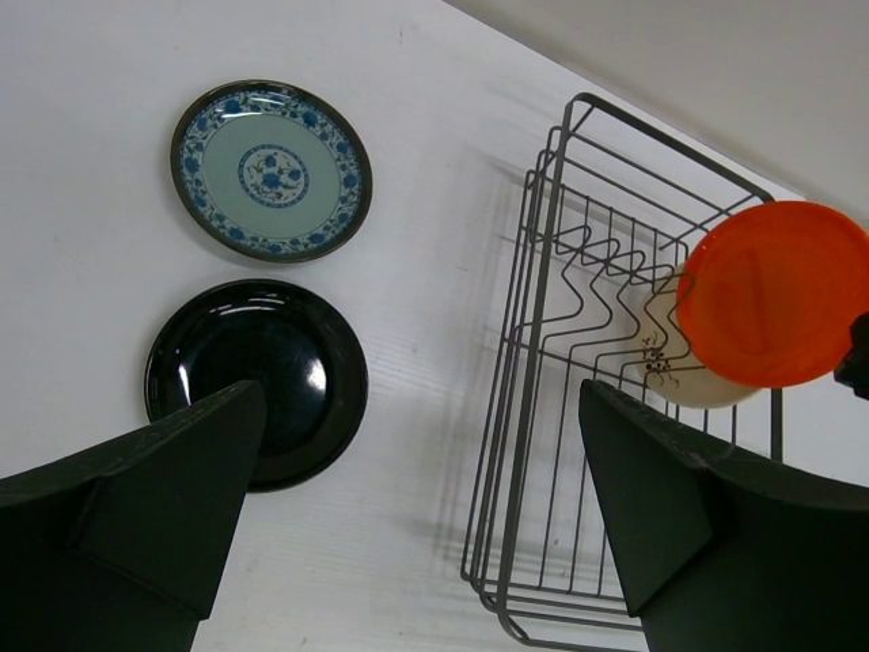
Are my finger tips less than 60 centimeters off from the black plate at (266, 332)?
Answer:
Yes
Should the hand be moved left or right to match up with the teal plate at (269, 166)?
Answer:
Left
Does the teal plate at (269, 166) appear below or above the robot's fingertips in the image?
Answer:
Above
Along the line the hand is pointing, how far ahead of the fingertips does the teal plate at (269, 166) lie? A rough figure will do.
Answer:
0.28 meters
